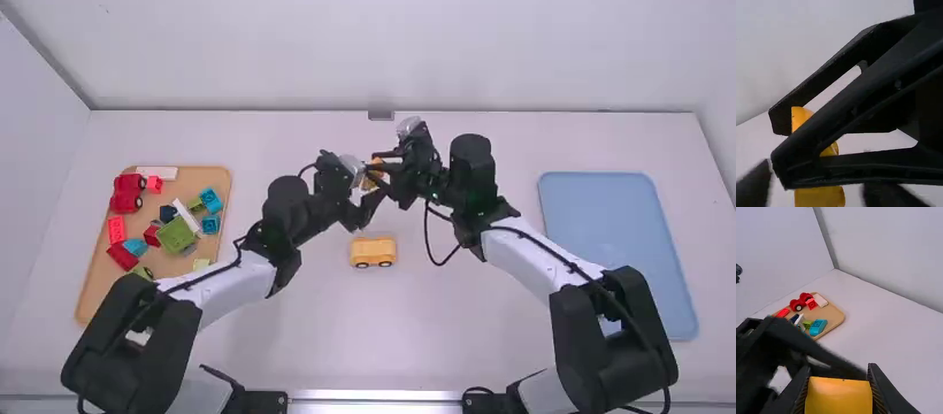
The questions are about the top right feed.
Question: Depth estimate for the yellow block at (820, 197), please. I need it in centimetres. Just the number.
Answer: 7.8

